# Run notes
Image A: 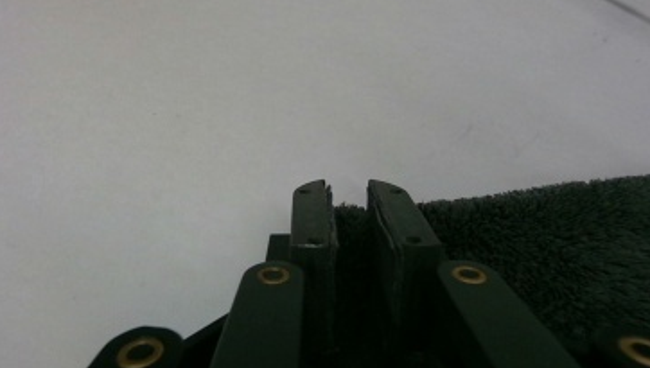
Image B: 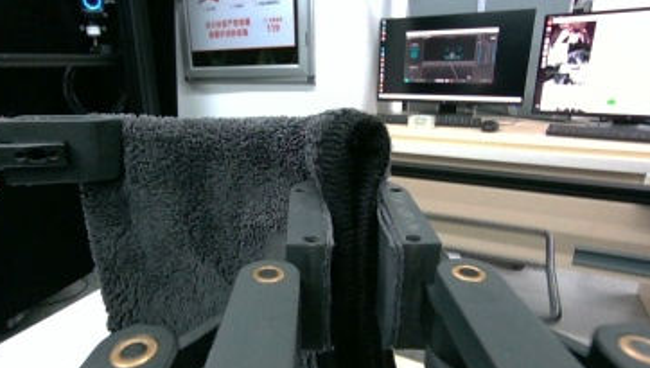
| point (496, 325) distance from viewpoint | 5.8 cm |
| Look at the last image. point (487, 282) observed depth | 6.9 cm |
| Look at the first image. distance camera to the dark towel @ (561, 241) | 10.1 cm |
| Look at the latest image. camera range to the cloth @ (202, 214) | 13.5 cm |
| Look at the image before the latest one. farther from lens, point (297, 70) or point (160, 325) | point (297, 70) |
